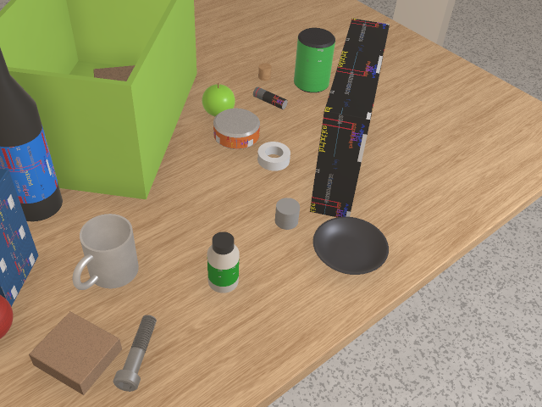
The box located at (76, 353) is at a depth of 29 inches.
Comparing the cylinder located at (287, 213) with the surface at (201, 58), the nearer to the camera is the cylinder located at (287, 213).
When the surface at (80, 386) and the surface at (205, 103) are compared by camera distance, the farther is the surface at (205, 103).
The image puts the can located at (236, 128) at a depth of 42 inches.
